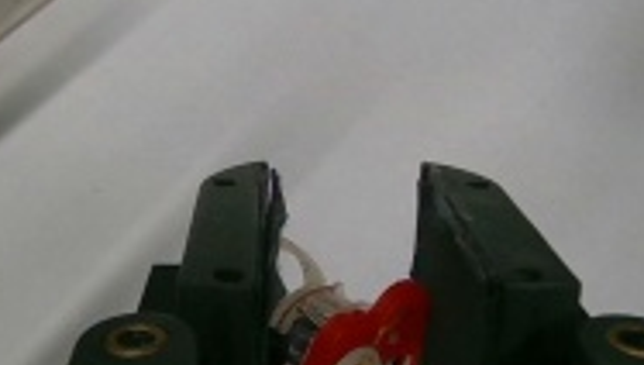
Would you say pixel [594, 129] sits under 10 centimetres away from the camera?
no
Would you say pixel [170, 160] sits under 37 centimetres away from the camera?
yes
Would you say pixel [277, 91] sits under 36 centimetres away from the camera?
yes
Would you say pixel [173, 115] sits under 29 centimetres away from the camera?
yes
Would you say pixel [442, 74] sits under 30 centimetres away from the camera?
yes
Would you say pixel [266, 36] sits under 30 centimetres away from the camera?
yes
